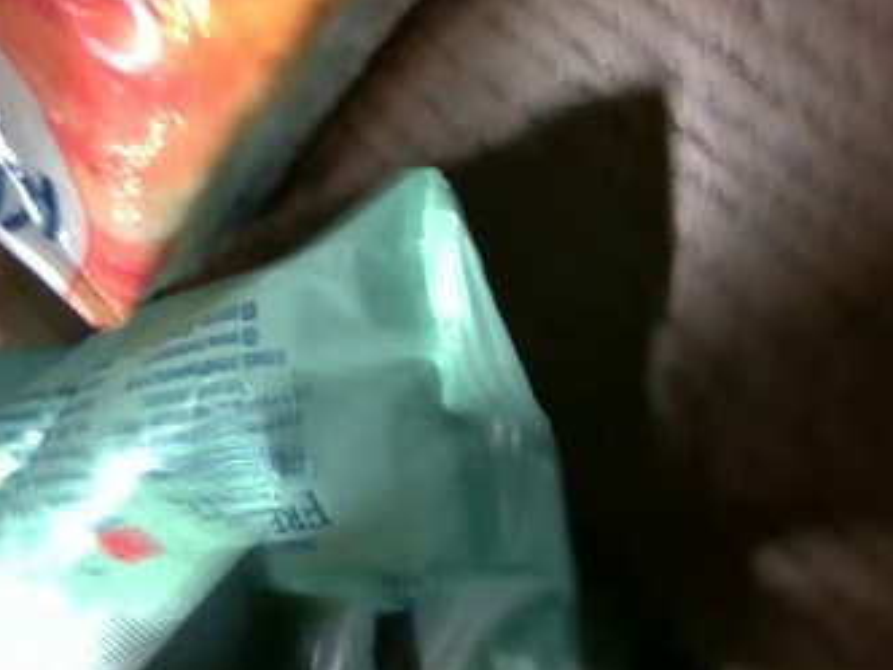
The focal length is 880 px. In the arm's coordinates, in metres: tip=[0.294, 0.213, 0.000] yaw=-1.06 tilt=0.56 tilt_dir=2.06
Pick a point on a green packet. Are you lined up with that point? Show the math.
Green packet: pixel (302, 418)
Where the gripper would land: (415, 623)
Gap right in the image ≈ -0.008 m
Gap up in the image ≈ 0.027 m
Image right, in the arm's axes = (cos(yaw), sin(yaw)) = (cos(-1.06), sin(-1.06)) = (0.489, -0.872)
Image up, in the arm's axes = (-sin(yaw), cos(yaw)) = (0.872, 0.489)
Move = gap right · image right + gap up · image up = -0.008 · (0.489, -0.872) + 0.027 · (0.872, 0.489) = (0.020, 0.020) m
Goal = tip + move = (0.294, 0.213) + (0.020, 0.020) = (0.314, 0.233) m
Length of the move = √(0.020² + 0.020²) = 0.028 m
Lined up (within 0.02 m)? 0.028 ≥ 0.02, so no
